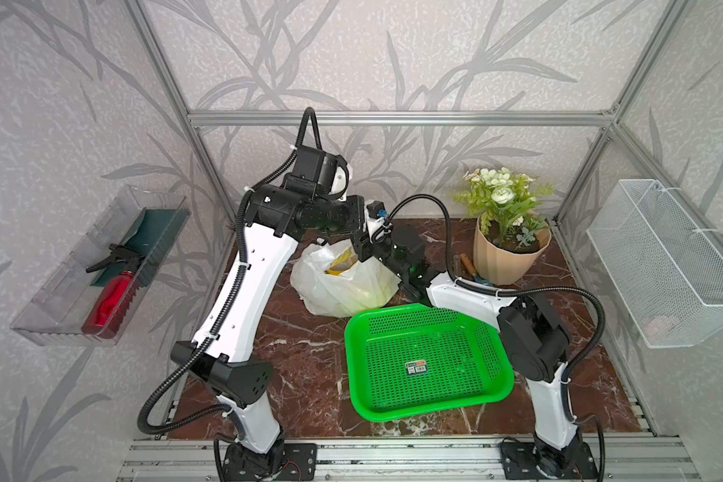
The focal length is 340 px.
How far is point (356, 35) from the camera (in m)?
0.819
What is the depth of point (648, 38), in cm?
82.2
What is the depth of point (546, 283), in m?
1.059
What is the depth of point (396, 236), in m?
0.696
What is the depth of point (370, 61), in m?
0.866
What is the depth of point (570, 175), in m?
1.142
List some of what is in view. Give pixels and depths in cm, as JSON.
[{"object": "artificial white flower plant", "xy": [503, 200], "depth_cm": 85.7}]
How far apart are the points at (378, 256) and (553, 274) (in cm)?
63.1
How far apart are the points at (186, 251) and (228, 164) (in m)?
0.303
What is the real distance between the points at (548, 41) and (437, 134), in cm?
34.6
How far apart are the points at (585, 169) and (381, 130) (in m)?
0.652
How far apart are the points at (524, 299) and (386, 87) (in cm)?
65.9
